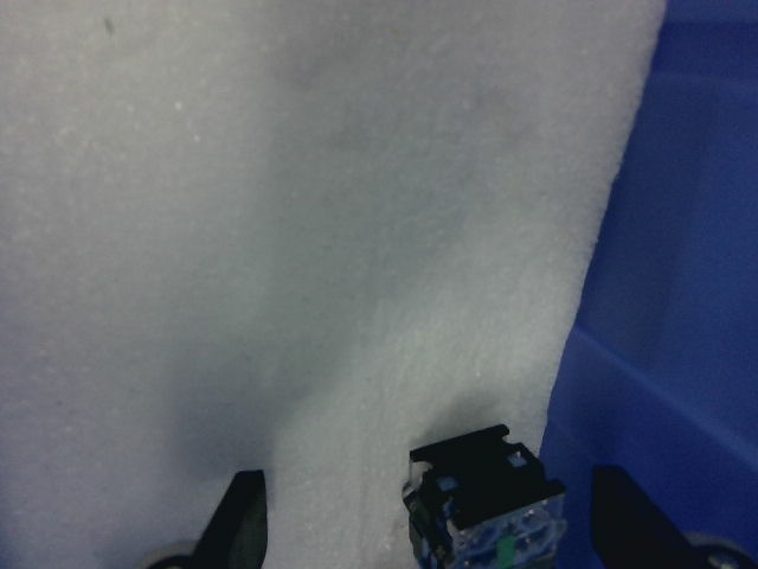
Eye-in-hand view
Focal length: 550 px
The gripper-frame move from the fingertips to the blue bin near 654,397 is 63 millimetres to the right, 28 millimetres up and 5 millimetres back.
